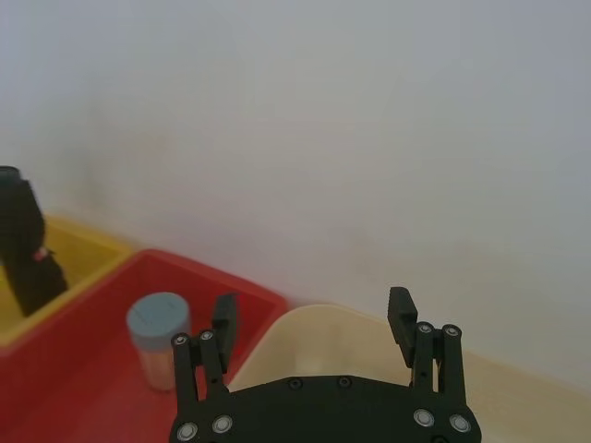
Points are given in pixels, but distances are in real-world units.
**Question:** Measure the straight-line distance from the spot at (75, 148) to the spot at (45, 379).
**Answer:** 0.240 m

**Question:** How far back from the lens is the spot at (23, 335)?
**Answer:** 0.288 m

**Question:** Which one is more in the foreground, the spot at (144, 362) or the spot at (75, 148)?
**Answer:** The spot at (144, 362)

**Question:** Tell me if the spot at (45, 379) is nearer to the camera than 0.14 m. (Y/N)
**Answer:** N

